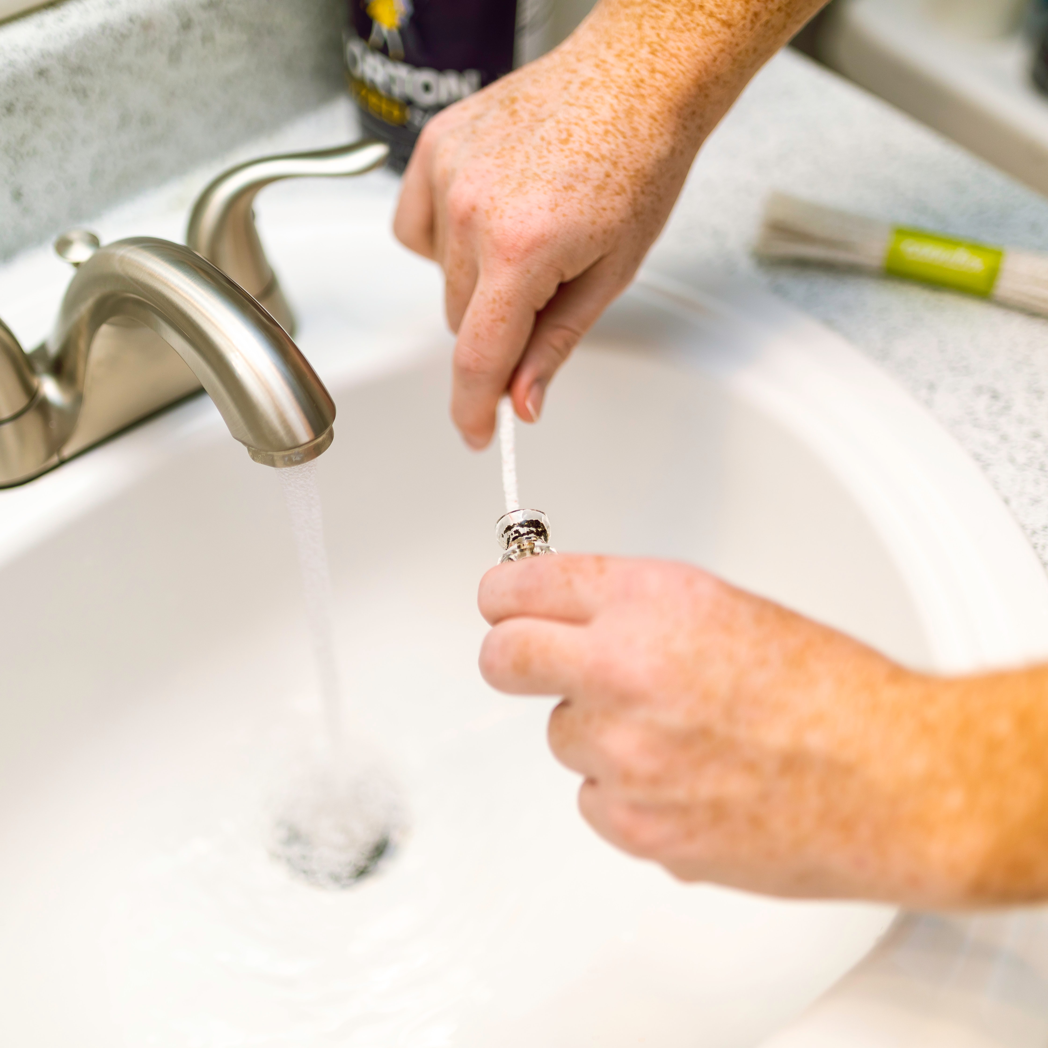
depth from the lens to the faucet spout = 50.9 cm
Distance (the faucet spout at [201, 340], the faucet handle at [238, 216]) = 10.8 cm
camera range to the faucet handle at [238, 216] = 59.9 cm
